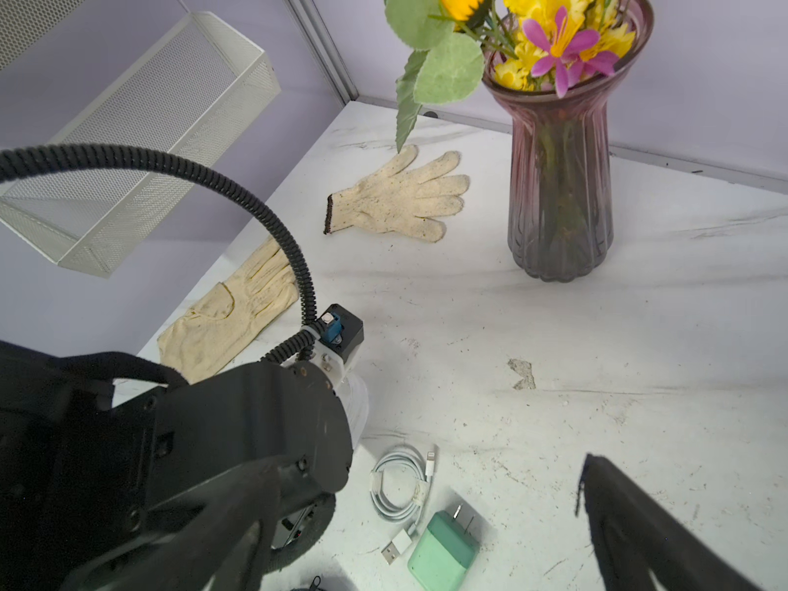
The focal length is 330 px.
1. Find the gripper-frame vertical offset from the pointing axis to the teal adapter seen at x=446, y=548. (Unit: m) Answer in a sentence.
The up/down offset of the teal adapter seen at x=446, y=548 from the tool axis, in the end effector's frame, is 0.202 meters down.
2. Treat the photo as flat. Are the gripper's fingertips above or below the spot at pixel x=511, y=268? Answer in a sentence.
The gripper's fingertips appear below the spot at pixel x=511, y=268 in the photo.
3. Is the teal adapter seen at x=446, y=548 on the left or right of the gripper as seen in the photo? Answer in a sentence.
To bring the tool in line with the teal adapter seen at x=446, y=548, nudge it right.
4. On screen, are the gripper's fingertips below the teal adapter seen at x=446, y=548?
No.
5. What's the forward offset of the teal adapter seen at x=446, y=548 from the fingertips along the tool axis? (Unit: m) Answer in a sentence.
The axial distance from the jaws to the teal adapter seen at x=446, y=548 is 0.087 meters.
